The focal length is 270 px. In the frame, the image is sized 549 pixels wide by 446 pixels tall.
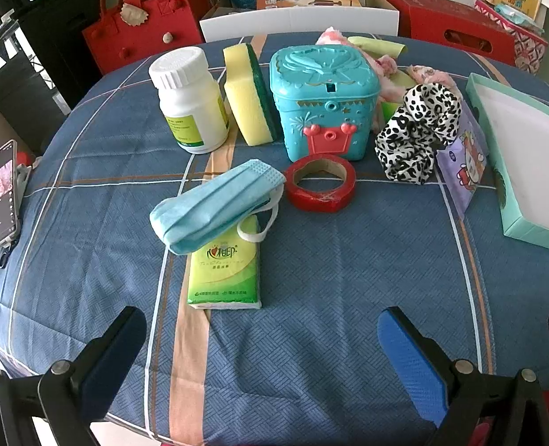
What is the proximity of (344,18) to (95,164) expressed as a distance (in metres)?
0.502

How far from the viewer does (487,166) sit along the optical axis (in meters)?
0.213

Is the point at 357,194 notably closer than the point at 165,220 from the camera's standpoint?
No

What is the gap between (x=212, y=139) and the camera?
25.4cm

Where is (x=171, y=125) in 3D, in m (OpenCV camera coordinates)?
(-0.096, -0.094, 0.234)

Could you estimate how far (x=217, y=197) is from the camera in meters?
0.172

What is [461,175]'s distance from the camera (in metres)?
0.178

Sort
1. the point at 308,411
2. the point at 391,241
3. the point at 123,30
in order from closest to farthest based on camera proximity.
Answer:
the point at 308,411
the point at 391,241
the point at 123,30

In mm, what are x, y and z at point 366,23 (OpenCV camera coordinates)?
(187, -395, 411)

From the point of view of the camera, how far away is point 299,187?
20.7 cm

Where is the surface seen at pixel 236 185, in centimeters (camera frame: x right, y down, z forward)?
(-2.5, -2.4, 17.8)

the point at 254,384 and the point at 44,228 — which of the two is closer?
the point at 254,384

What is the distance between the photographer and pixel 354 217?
20.4cm

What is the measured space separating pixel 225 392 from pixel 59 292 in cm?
18.9

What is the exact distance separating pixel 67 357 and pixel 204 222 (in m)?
0.178

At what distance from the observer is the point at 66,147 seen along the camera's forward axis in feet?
1.024

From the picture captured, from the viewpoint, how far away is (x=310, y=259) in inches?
7.52

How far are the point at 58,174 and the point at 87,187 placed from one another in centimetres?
8.1

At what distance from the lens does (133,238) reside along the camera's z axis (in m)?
0.220

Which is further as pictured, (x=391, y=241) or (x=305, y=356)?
(x=391, y=241)

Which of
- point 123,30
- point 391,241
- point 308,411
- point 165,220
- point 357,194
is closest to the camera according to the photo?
point 308,411

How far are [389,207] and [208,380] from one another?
184 millimetres

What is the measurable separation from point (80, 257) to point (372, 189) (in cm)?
27.6
